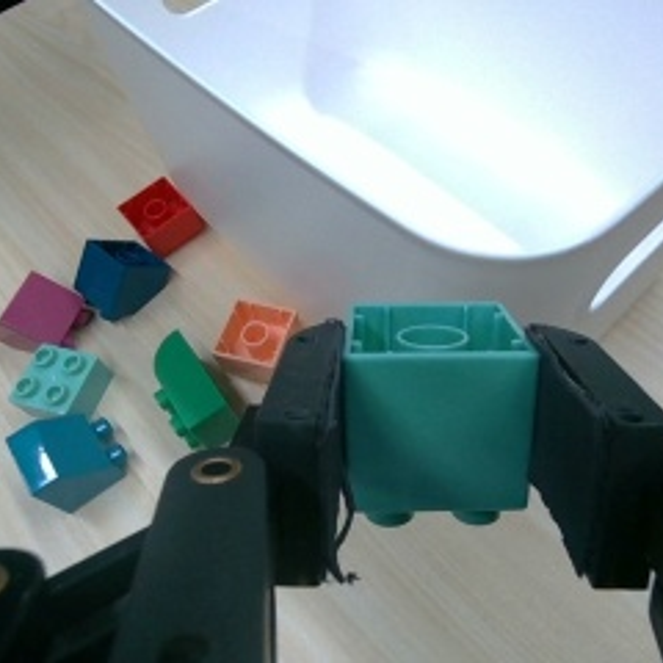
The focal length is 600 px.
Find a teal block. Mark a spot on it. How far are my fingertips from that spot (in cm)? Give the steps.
Where the fingertips would meet: pixel (430, 366), depth: about 11.2 cm
Teal block: pixel (435, 404), depth: about 9.1 cm
Forward = object depth - fingertip depth = 9.1 - 11.2 = -2.1 cm
Right of the fingertips: about -0.1 cm
Down from the fingertips: about 0.5 cm
Straight-line distance = sqrt(forward^2 + right^2 + down^2) = sqrt((-2.1)^2 + (-0.1)^2 + 0.5^2) = 2.2 cm
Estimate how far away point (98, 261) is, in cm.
30.3
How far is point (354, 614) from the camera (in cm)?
23.9
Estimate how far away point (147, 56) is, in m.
0.203
